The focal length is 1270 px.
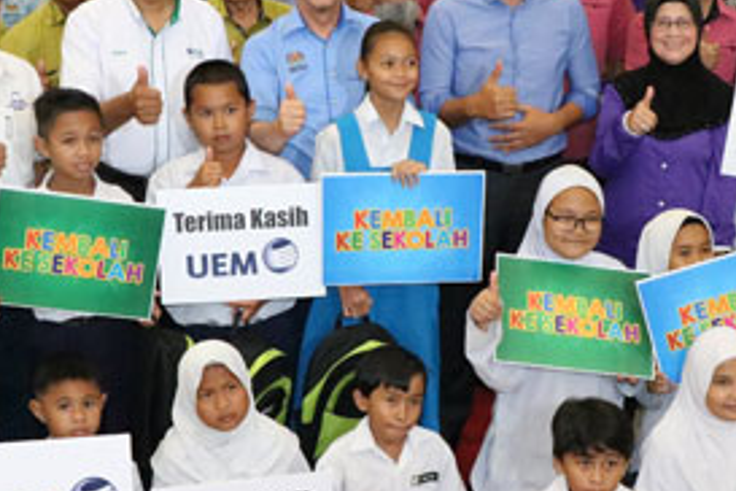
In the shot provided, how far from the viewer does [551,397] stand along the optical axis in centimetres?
448

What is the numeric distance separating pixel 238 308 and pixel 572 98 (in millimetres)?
1673

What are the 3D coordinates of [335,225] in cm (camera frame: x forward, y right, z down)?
(445, -11, -7)

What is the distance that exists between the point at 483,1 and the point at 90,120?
1686 mm

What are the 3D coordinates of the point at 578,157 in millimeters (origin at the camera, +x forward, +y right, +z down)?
(5723, 949, -397)

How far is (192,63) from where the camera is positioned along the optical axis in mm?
4939

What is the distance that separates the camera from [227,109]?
14.4 ft

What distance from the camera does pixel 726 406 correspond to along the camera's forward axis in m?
3.90

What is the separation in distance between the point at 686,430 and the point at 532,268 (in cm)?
70

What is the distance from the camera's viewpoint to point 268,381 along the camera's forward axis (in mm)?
4376

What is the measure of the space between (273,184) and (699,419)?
1590 millimetres

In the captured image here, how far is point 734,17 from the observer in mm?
5680

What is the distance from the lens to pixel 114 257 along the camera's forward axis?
423 centimetres

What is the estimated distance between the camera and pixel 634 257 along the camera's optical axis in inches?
189

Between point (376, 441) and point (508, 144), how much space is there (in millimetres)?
1393

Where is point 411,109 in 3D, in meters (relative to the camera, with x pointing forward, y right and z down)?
(4.68, 0.16, -0.50)

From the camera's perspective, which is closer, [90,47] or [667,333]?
[667,333]

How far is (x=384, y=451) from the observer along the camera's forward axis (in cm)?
412

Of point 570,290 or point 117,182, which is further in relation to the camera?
point 117,182

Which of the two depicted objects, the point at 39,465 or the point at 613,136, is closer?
the point at 39,465

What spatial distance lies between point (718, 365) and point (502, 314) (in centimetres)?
70
